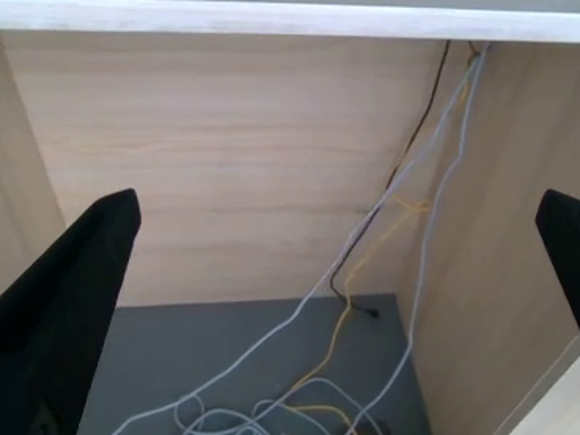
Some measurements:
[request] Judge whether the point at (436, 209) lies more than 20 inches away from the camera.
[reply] Yes
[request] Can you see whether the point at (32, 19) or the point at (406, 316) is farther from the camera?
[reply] The point at (406, 316)
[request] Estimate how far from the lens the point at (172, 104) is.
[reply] Approximately 35.0 inches
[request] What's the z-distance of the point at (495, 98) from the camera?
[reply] Approximately 31.9 inches
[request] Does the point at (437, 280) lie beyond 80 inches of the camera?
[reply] No
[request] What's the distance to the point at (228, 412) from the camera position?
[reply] Approximately 43.4 inches
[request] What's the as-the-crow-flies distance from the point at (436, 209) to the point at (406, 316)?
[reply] Approximately 12.2 inches
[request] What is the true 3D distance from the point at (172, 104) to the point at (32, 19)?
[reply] Approximately 23.6 inches
